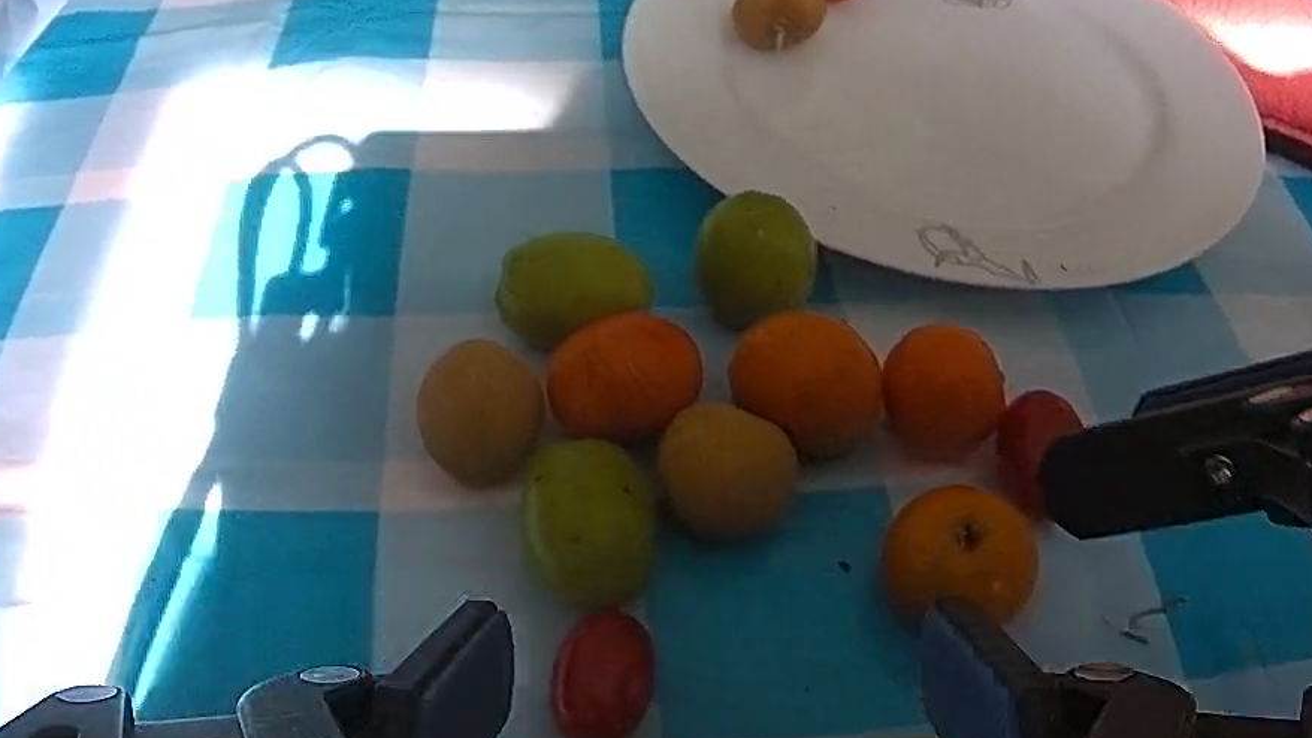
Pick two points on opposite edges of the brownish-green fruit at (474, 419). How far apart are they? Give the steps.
Real size: about 2.9 cm
Edges: (442, 468), (516, 356)
Size in pixels = sqrt((516 - 442)^2 + (468 - 356)^2) = 134 px
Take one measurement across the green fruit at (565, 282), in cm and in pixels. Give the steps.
Real size: about 3.4 cm
Edges: (498, 312), (632, 254)
Size in pixels = sqrt((632 - 498)^2 + (312 - 254)^2) = 146 px
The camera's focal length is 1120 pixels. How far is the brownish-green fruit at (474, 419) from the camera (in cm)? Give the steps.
Distance from the camera = focal length * real size / size in pixels = 1120 * 2.9 / 134 = 24.2 cm
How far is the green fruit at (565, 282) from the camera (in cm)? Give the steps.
Distance from the camera = focal length * real size / size in pixels = 1120 * 3.4 / 146 = 26.1 cm
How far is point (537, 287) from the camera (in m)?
0.250
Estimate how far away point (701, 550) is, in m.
0.232
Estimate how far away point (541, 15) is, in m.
0.367
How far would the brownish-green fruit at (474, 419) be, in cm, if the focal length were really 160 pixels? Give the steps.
Distance from the camera = focal length * real size / size in pixels = 160 * 2.9 / 134 = 3.5 cm
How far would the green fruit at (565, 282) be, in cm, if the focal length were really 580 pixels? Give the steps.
Distance from the camera = focal length * real size / size in pixels = 580 * 3.4 / 146 = 13.5 cm
